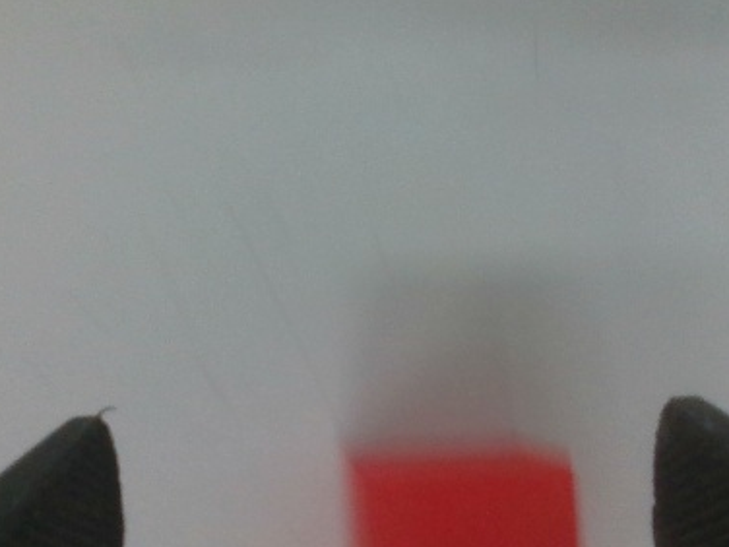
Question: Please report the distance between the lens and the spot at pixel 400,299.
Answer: About 9.8 in.

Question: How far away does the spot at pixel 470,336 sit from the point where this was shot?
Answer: About 9.8 in.

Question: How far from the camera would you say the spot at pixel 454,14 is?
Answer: About 10.2 in.

